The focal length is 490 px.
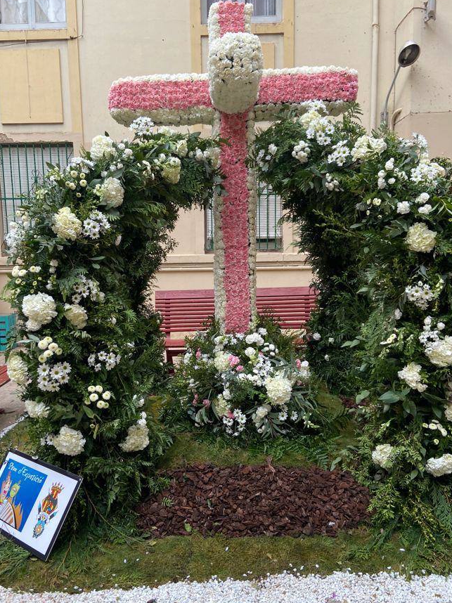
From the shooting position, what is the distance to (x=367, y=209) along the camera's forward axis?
2.76m

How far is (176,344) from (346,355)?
180 cm

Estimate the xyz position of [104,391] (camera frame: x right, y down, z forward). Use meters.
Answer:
(-0.64, 0.47, 2.58)

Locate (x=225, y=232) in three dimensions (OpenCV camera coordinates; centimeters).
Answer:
(-1, -49, 356)

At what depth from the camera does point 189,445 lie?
3.22m

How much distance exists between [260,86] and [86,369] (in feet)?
7.23

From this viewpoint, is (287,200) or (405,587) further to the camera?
(287,200)

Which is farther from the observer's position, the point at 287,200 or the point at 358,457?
the point at 287,200

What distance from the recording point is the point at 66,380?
2478mm

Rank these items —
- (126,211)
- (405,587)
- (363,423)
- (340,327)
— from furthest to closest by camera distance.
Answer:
1. (340,327)
2. (363,423)
3. (126,211)
4. (405,587)

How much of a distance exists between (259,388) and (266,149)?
1.64 m

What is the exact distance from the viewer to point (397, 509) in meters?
2.63

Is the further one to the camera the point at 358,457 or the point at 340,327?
the point at 340,327

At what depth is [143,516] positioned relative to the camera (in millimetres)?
2670

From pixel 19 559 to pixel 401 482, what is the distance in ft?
6.54

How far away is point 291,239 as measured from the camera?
24.4 ft

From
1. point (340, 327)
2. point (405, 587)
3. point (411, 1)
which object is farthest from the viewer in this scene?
point (411, 1)

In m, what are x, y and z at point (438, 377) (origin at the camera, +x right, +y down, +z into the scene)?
(1.09, 0.39, 2.57)

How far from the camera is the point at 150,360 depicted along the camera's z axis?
3613mm

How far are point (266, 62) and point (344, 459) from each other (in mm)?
5808

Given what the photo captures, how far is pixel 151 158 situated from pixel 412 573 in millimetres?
2535

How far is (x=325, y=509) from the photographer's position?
106 inches

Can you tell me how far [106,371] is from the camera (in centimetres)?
256
